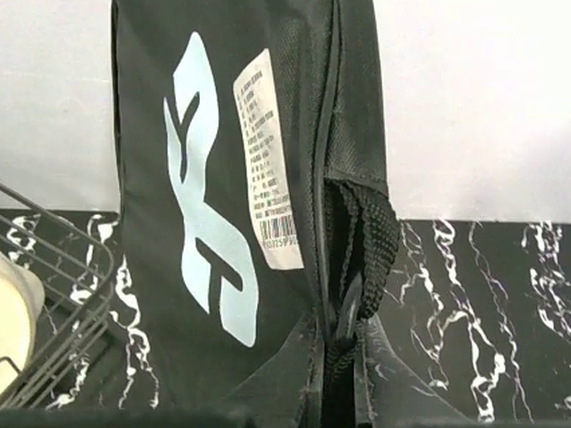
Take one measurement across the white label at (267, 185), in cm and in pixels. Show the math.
Actual size ≈ 5.5 cm
Opposite edges: (249, 65), (281, 269)
Size in pixels = √((281 − 249)² + (269 − 65)²) = 206 px
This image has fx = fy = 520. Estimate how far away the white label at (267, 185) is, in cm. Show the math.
Distance = focal length × actual size / size in pixels = 520 × 5.5 / 206 = 13.9 cm
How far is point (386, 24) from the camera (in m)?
0.40
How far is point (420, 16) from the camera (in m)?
0.40
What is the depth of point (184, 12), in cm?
17.5
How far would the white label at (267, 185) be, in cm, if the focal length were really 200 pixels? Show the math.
Distance = focal length × actual size / size in pixels = 200 × 5.5 / 206 = 5.3 cm
